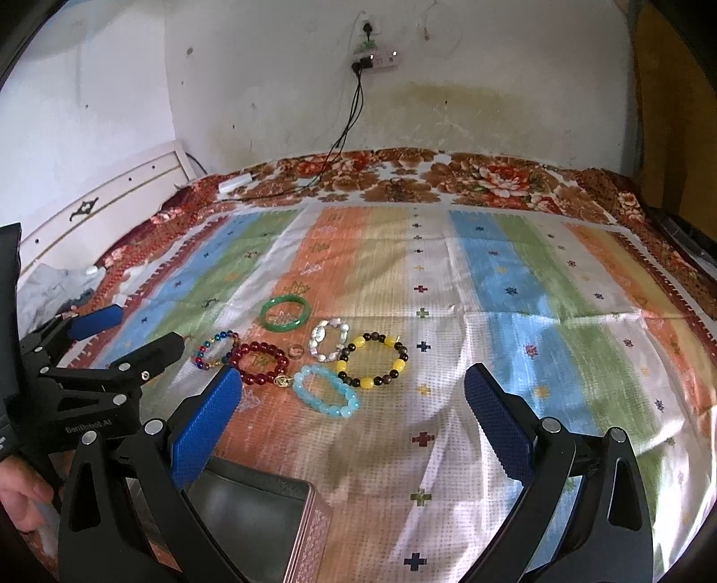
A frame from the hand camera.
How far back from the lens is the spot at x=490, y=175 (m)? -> 0.775 meters
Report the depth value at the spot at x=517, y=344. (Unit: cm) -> 29.5 centimeters
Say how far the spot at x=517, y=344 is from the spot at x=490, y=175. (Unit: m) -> 0.704 meters
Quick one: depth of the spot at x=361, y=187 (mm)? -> 812 millimeters
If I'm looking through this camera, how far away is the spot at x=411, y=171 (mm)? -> 852 millimeters
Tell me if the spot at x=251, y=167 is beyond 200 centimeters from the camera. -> No
